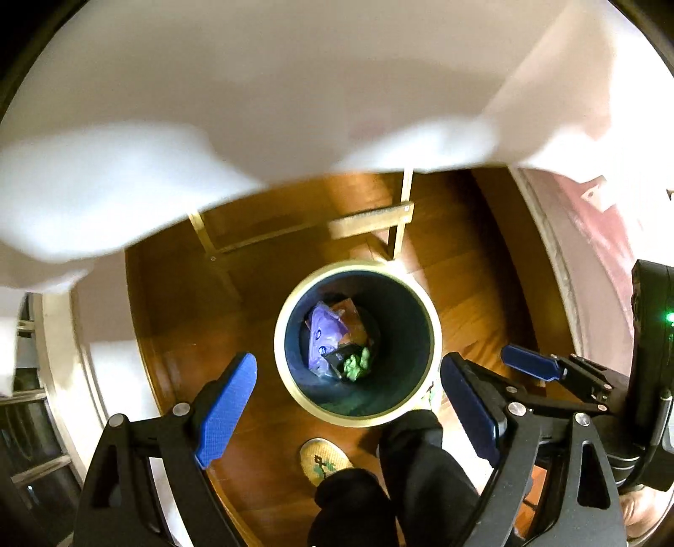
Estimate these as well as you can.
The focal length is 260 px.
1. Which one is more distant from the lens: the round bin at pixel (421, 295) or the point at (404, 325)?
the point at (404, 325)
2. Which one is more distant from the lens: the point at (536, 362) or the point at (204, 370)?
the point at (204, 370)
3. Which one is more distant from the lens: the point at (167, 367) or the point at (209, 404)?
the point at (167, 367)
